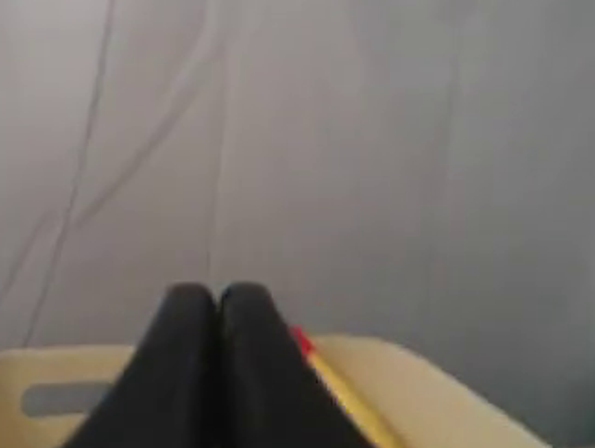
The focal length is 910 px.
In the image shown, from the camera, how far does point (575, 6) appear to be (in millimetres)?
930

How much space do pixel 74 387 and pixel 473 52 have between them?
1.629 feet

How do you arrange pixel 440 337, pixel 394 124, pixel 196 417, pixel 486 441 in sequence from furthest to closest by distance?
pixel 440 337
pixel 394 124
pixel 486 441
pixel 196 417

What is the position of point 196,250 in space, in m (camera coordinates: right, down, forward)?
(-0.095, 0.026, 0.866)

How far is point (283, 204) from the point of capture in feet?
2.906

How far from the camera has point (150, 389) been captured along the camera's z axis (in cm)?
9.0

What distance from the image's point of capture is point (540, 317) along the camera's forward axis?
1027mm

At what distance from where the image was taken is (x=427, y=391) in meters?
0.726

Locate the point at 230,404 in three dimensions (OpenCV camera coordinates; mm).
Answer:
(-7, 18, 97)

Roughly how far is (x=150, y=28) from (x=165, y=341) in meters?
0.726

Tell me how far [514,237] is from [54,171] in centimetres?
48.3

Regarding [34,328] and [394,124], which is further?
[394,124]

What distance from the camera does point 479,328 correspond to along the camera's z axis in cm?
100.3

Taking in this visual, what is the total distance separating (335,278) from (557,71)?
30.8cm

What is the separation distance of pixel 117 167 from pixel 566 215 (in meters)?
0.483

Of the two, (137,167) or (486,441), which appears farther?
(137,167)

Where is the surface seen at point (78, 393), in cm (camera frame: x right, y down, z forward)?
(-16.9, 12.9, 71.2)

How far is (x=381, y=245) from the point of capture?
0.936 meters

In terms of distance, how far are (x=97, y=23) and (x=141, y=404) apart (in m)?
0.729

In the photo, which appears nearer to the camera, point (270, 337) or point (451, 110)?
point (270, 337)

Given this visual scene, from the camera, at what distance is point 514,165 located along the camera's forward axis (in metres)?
0.960

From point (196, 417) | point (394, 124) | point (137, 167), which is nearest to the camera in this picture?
point (196, 417)

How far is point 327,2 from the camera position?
0.846m
